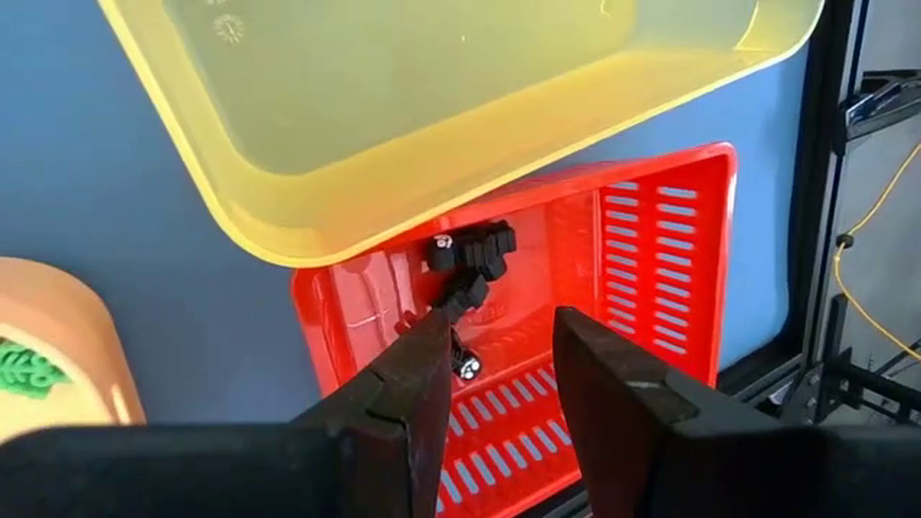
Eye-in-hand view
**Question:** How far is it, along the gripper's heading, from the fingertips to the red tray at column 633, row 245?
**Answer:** 98 millimetres

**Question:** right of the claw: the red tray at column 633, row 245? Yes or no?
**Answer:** Yes

